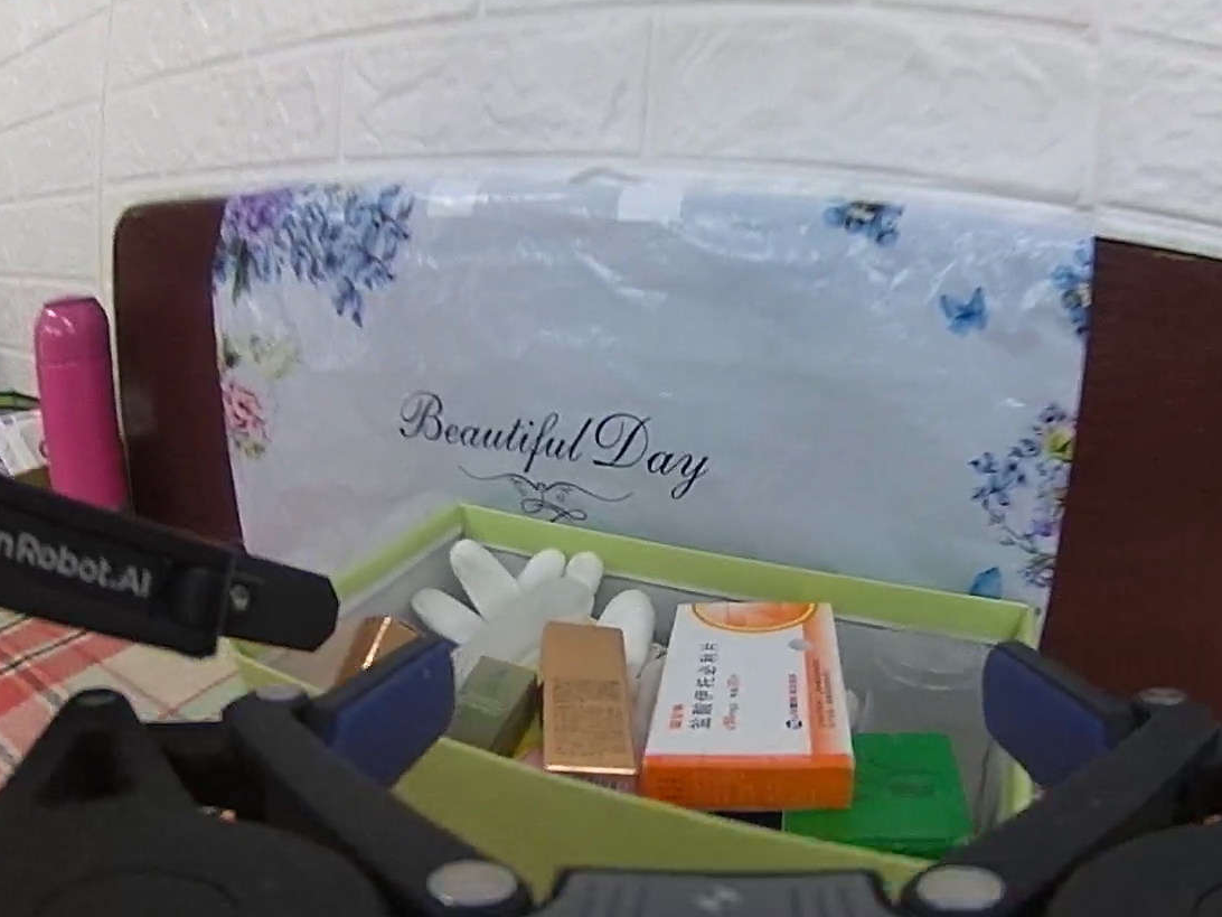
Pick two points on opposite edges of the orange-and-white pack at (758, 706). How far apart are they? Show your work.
Physical size ≈ 6.5 cm
Edge pixels: (656, 706), (846, 706)
Size in the image = 846 - 656 = 190 px
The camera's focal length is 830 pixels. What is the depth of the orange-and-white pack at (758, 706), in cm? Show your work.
Depth = focal length × physical size / size in the image = 830 × 6.5 / 190 = 28.4 cm
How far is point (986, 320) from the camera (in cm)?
31.5
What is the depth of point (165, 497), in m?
0.53
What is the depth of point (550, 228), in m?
0.37
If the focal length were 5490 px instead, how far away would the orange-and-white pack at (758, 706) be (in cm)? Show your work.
Depth = focal length × physical size / size in the image = 5490 × 6.5 / 190 = 187.8 cm
